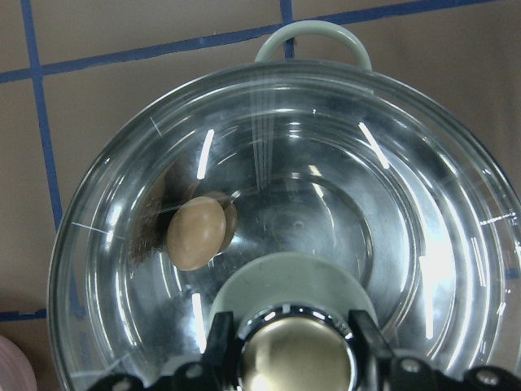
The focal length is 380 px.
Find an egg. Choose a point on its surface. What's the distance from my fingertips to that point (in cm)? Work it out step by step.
Where the fingertips would meet: pixel (290, 331), depth ≈ 16.0 cm
Egg: pixel (196, 231), depth ≈ 28.0 cm
Forward = object depth − fingertip depth = 28.0 − 16.0 = 12.0 cm
Right of the fingertips ≈ -6.0 cm
Down from the fingertips ≈ -3.1 cm
Distance = √(forward² + right² + down²) = √(12.0² + (-6.0)² + (-3.1)²) = 13.8 cm
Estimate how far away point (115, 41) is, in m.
0.352
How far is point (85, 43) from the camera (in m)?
0.355
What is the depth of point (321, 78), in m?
0.200
